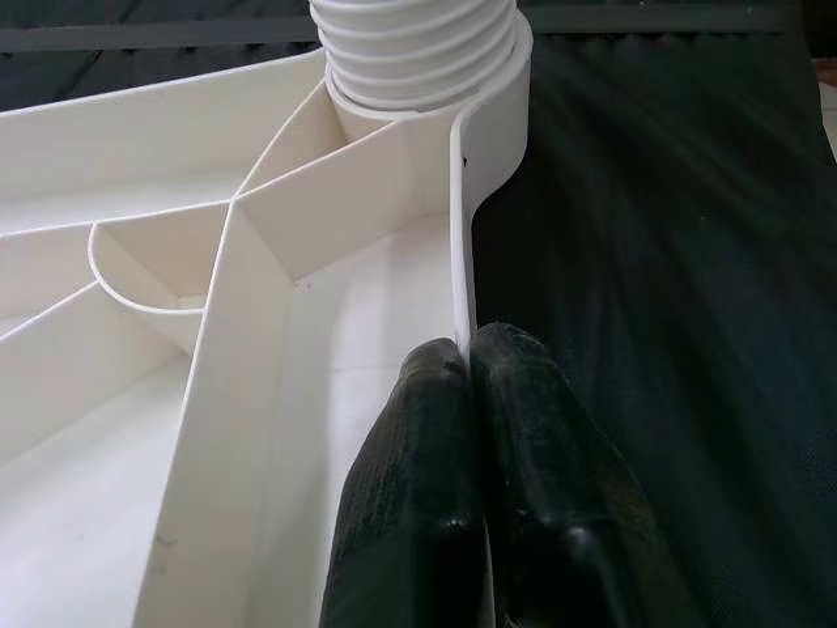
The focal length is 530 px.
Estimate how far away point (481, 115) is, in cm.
15.3
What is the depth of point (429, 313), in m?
0.15
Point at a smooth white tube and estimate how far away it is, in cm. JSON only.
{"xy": [402, 55], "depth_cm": 13.3}
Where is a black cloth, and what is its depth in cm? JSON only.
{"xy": [658, 241], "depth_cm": 14.8}
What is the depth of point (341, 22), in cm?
13.2
